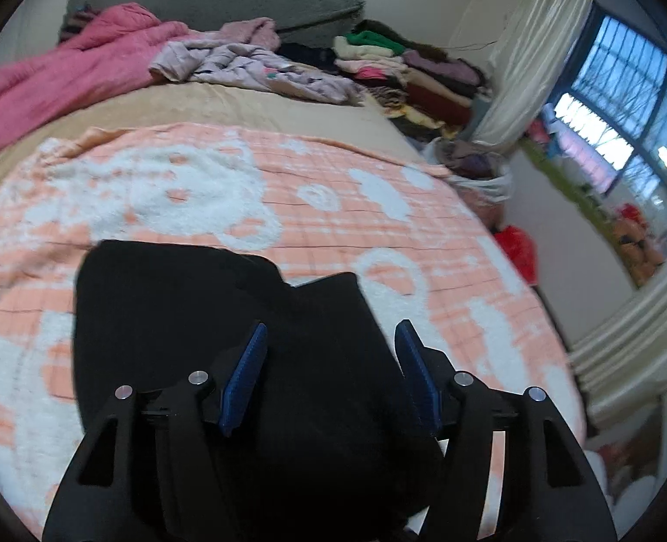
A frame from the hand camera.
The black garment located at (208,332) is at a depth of 172 millimetres.
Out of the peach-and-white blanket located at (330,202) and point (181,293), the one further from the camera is the peach-and-white blanket located at (330,202).
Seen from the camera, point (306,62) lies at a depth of 1217 millimetres.
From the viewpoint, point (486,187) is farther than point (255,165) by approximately 855 millimetres.
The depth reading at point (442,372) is 82 millimetres.
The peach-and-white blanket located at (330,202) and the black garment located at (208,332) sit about 253 millimetres from each other.
